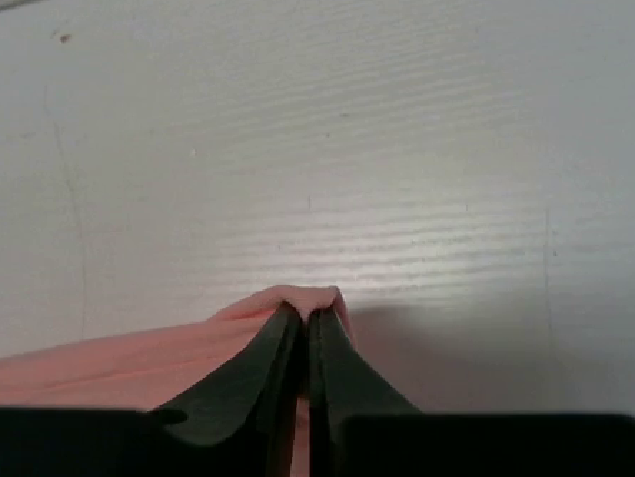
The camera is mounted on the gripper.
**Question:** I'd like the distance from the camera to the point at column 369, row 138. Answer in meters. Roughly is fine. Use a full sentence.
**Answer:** Measured from the camera, the point at column 369, row 138 is 0.22 meters away.

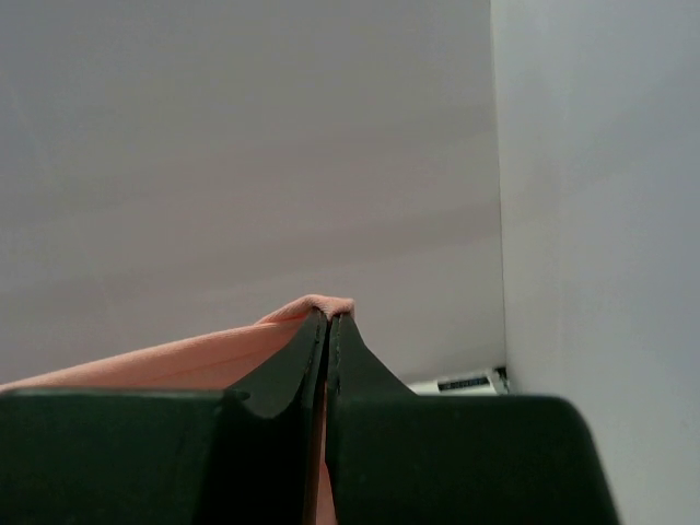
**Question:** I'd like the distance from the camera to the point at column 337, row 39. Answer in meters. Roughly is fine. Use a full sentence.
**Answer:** Measured from the camera, the point at column 337, row 39 is 0.71 meters away.

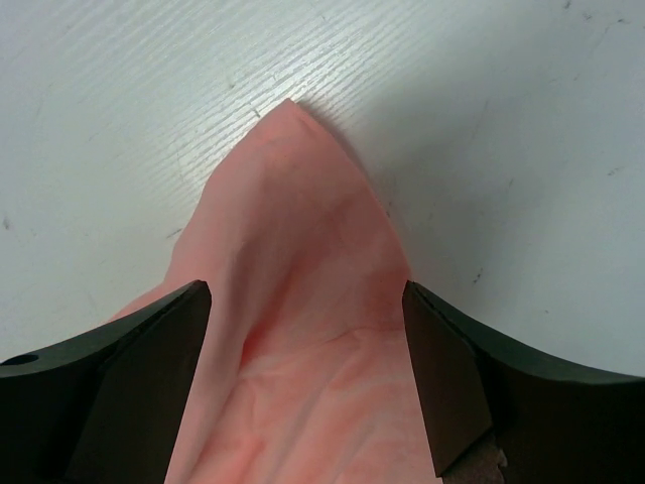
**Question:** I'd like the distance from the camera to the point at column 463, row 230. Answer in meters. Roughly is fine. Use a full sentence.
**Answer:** Measured from the camera, the point at column 463, row 230 is 0.19 meters away.

